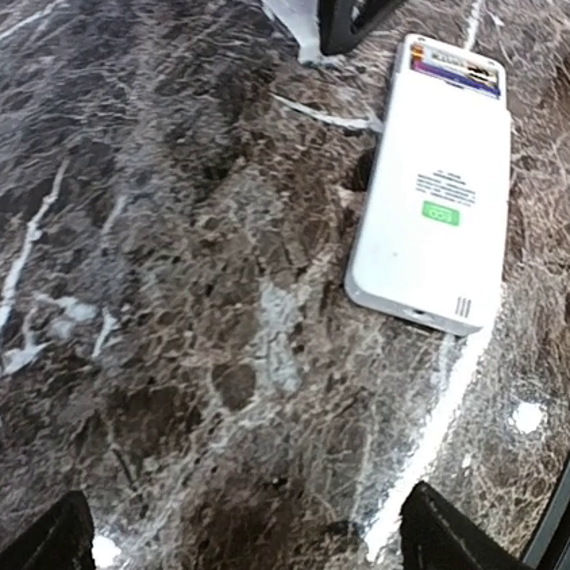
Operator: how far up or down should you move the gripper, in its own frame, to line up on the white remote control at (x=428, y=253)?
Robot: up: 31 millimetres
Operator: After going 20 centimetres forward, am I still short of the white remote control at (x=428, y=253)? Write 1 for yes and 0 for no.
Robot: 0
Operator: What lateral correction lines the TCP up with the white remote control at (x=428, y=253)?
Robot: right: 63 millimetres
